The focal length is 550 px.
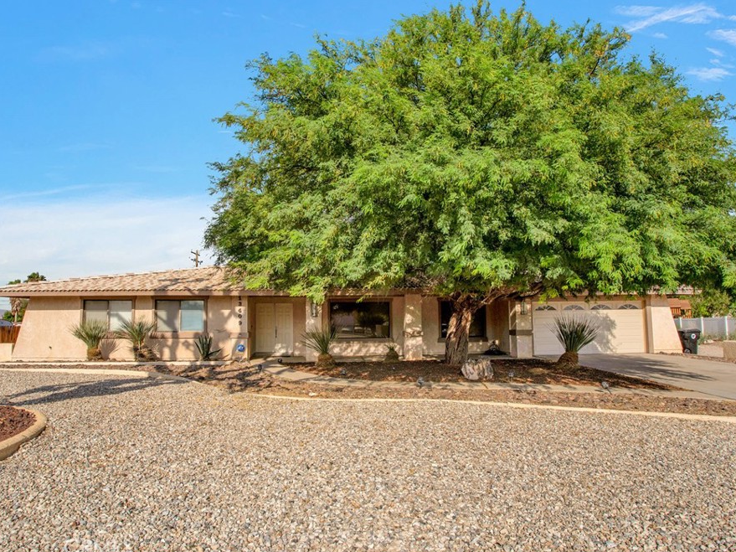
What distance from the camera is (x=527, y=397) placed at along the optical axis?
11.7 metres

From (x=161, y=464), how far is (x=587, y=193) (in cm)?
797

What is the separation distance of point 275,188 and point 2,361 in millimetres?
13915

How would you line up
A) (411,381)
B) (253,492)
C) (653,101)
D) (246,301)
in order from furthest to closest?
(246,301) > (411,381) > (653,101) > (253,492)

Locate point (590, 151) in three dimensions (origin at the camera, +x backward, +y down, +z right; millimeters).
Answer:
(-10674, -2368, 4216)

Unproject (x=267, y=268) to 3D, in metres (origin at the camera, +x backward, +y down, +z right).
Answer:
(-11.74, -0.16, -2.15)

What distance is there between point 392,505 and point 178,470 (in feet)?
8.76

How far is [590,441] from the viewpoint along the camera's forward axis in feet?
26.8

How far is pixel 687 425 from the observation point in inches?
367

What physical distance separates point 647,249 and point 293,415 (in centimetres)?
670

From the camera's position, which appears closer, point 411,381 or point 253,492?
point 253,492

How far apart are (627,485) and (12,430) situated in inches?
304

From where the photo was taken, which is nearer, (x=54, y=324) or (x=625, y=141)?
(x=625, y=141)

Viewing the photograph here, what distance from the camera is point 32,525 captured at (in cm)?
470

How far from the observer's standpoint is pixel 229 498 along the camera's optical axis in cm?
556

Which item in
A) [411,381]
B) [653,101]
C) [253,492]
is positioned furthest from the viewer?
[411,381]

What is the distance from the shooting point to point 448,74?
10.3m

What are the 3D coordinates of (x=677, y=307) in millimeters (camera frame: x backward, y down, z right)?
(-29265, 1639, 15961)

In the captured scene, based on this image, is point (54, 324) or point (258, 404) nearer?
point (258, 404)

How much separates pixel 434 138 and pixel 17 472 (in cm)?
773

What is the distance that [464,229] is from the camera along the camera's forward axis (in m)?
8.70

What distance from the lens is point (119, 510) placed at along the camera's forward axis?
16.8 feet

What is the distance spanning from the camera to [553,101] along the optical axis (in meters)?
10.8
